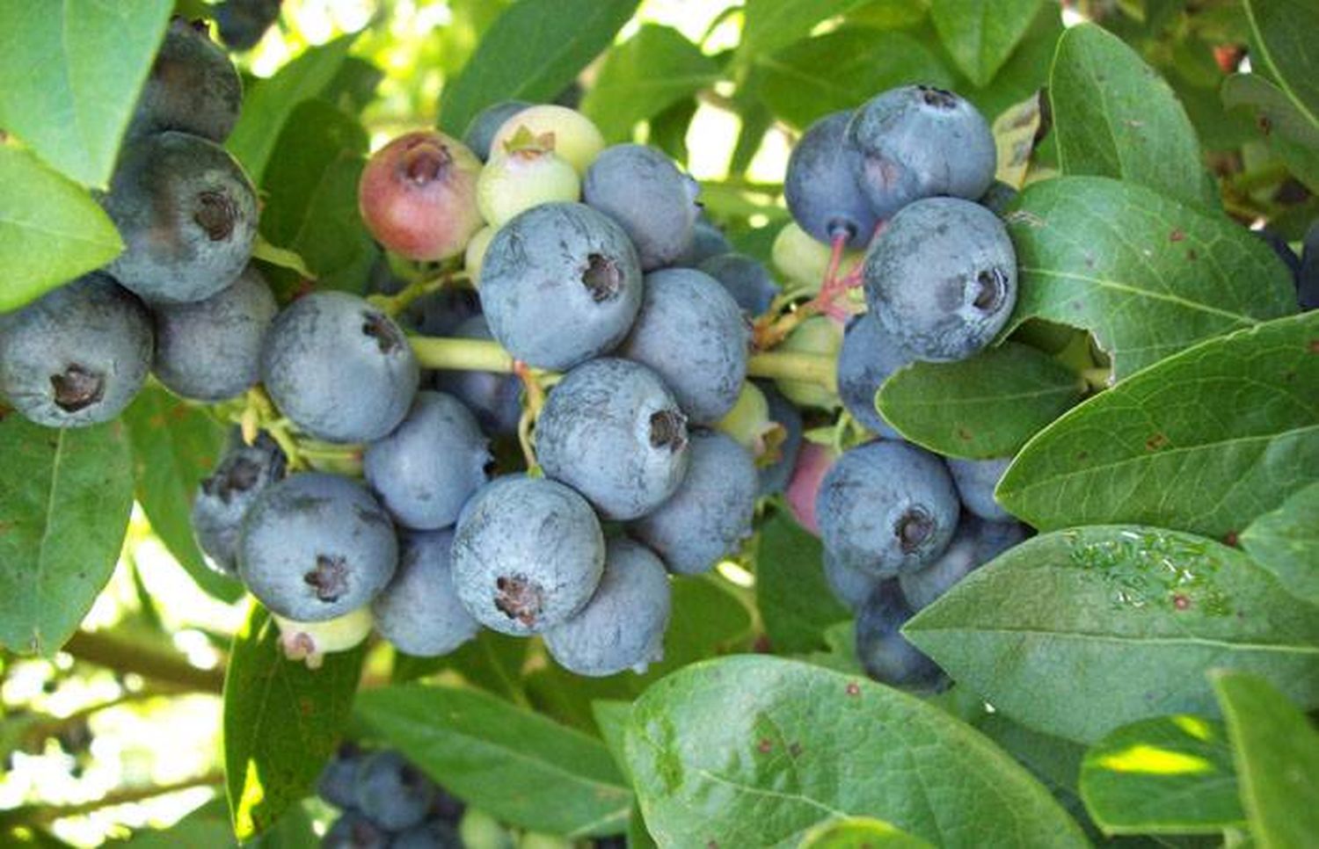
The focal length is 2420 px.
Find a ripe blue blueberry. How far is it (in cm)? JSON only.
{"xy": [179, 218], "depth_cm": 22.4}
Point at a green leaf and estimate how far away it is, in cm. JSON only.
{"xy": [1140, 269], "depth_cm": 23.1}
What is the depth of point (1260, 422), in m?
0.227
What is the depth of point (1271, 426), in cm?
22.7
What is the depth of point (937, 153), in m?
0.237
